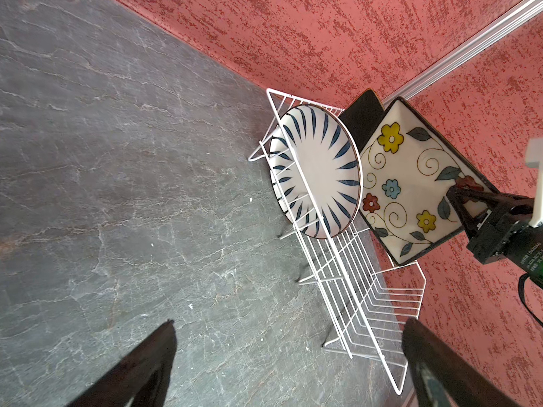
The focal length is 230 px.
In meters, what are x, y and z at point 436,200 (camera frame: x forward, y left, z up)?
(0.347, -0.265, 0.004)

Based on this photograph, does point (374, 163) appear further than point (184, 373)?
Yes

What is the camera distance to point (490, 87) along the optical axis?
55.3cm

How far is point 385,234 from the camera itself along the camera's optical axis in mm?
429

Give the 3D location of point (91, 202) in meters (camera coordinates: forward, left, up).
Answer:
(0.253, 0.184, 0.001)

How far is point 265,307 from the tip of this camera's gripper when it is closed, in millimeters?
269

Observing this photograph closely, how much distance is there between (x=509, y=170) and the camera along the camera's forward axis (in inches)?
20.35

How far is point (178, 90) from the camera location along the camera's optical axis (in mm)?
381

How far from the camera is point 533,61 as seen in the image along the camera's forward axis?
498mm

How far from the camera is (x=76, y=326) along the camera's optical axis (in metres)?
0.213

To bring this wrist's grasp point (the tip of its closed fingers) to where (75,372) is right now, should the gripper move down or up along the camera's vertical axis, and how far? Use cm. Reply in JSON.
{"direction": "down", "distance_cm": 8.0}

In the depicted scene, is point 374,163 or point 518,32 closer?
point 374,163

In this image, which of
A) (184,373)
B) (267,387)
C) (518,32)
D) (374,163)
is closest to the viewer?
(184,373)

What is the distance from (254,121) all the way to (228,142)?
0.349 ft

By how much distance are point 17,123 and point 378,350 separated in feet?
1.536

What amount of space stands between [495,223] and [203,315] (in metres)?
0.361

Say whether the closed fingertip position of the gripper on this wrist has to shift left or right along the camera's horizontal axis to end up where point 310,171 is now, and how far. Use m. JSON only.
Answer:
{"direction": "right", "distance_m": 0.057}

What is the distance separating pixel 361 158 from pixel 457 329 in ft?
1.708

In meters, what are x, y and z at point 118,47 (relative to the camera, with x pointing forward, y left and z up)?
(0.338, 0.212, 0.204)

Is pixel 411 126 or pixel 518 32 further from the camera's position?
pixel 518 32

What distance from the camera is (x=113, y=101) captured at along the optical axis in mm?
306

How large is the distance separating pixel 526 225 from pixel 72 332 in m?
0.459

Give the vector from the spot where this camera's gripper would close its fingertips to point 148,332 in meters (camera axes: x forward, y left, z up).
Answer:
(0.150, 0.130, -0.072)

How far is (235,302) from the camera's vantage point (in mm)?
318

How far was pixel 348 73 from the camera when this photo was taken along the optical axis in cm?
59.6

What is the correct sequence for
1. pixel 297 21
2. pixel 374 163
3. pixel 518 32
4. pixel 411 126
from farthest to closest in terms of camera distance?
1. pixel 518 32
2. pixel 297 21
3. pixel 374 163
4. pixel 411 126

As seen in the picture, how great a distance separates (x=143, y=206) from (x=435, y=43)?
2.473 ft
